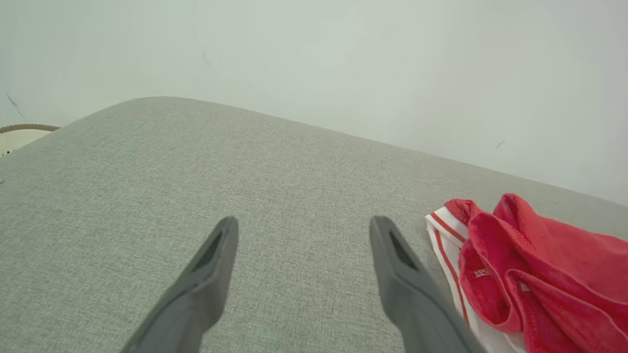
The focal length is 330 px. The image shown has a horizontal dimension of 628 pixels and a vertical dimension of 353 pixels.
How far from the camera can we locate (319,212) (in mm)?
265

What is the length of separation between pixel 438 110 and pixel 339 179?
363 millimetres

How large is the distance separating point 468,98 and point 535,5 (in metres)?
0.156

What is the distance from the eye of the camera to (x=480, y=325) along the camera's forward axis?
193 mm

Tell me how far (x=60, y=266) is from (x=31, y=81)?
683mm

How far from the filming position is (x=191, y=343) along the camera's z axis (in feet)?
0.217

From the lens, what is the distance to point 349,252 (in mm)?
230

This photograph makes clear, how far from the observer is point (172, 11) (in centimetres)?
57.9

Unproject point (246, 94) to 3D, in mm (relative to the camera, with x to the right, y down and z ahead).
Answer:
(-126, -150, 621)

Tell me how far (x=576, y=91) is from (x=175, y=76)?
2.268 ft

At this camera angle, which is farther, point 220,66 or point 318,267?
point 220,66

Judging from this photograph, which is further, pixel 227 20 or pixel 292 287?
pixel 227 20

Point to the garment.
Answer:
[577,299]

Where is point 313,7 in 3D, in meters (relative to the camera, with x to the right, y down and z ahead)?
(-0.003, -0.269, 0.559)

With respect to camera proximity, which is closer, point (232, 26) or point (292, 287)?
point (292, 287)

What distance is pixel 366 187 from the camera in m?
0.313

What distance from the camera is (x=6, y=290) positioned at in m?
0.161

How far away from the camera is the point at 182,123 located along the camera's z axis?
0.376 metres
